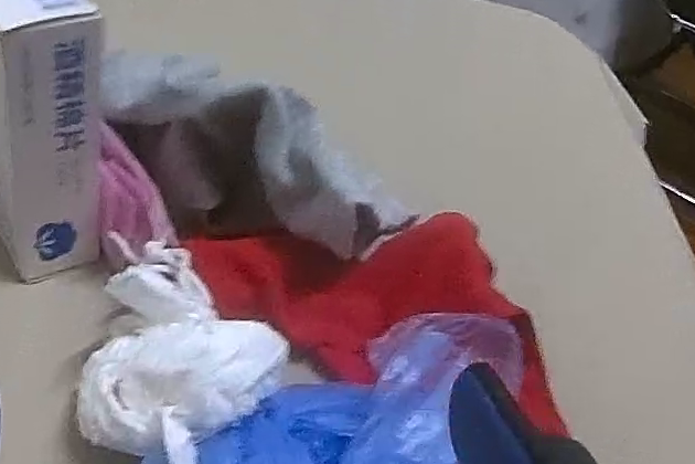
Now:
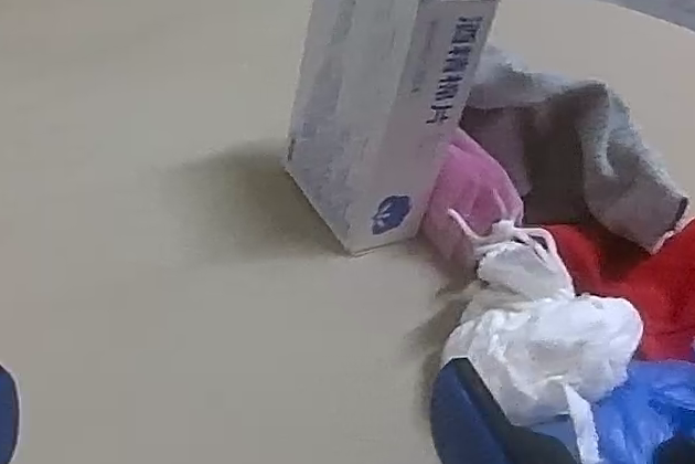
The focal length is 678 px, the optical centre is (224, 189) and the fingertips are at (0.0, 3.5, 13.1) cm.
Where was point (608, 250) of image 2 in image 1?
[298, 261]
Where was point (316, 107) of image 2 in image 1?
out of view
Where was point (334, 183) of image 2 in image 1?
[2, 214]
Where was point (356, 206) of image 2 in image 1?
[17, 235]
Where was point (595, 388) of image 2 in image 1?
[206, 418]
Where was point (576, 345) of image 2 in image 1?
[180, 374]
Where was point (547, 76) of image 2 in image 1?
[203, 86]
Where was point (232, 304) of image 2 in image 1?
out of view
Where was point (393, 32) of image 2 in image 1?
out of view
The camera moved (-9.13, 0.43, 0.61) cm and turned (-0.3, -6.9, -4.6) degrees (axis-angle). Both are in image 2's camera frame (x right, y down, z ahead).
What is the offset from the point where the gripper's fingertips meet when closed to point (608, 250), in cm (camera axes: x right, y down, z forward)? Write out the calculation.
In image 1: (298, 261)
Lens distortion: too large to triangulate
Depth ~ 22.8 cm
Right of the camera ~ 14.7 cm
Down from the camera ~ 2.3 cm
From the fingertips = (right, down, depth) - fingertips = (14.7, 2.3, 22.8) - (0.0, 3.5, 13.1) = (14.7, -1.2, 9.7) cm
Is that point where the fingertips would close? no
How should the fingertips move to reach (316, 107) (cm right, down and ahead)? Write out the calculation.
In image 1: out of view, so can't triangulate
Depth ~ 24.2 cm
Right of the camera = (x - centre x) * depth / focal length = (316 - 224) * 24.2 / 678 = 3.3 cm
Down from the camera = (y - centre y) * depth / focal length = (107 - 189) * 24.2 / 678 = -2.9 cm
From the fingertips = (right, down, depth) - fingertips = (3.3, -2.9, 24.2) - (0.0, 3.5, 13.1) = (3.3, -6.4, 11.1) cm
Is that point where the fingertips would close? no
